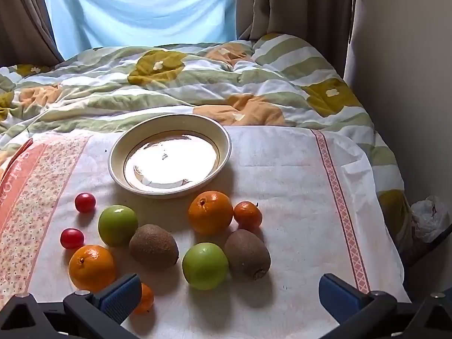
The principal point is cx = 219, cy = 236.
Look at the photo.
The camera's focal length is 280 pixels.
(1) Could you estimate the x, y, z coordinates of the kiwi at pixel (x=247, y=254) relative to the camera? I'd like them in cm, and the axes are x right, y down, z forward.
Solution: 2.3, 5.0, 31.4
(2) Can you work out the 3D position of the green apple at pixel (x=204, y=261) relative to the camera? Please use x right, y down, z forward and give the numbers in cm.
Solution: -2.5, 5.5, 29.9
